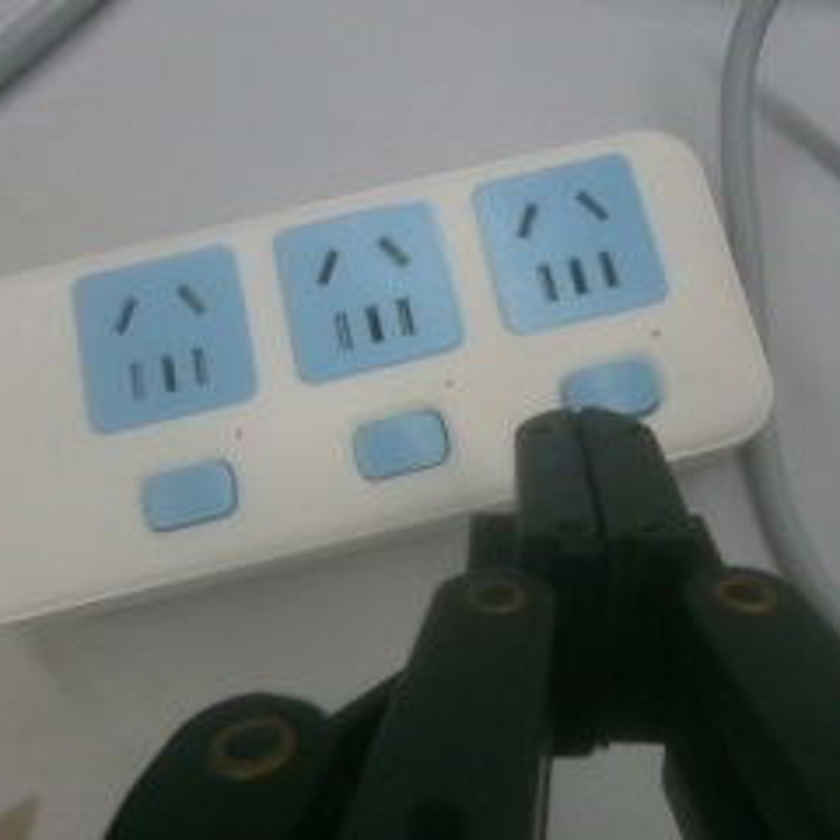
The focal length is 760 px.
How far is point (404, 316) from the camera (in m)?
0.153
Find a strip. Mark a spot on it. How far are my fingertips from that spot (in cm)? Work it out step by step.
Where the fingertips would meet: pixel (570, 464), depth ≈ 11.2 cm
Strip: pixel (85, 561), depth ≈ 14.4 cm
Ahead = object depth - fingertip depth = 14.4 - 11.2 = 3.2 cm
Right of the fingertips ≈ -9.0 cm
Down from the fingertips ≈ 2.1 cm
Total distance = √(ahead² + right² + down²) = √(3.2² + (-9.0)² + 2.1²) = 9.8 cm
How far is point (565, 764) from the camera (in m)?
0.163
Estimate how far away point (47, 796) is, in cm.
16.3
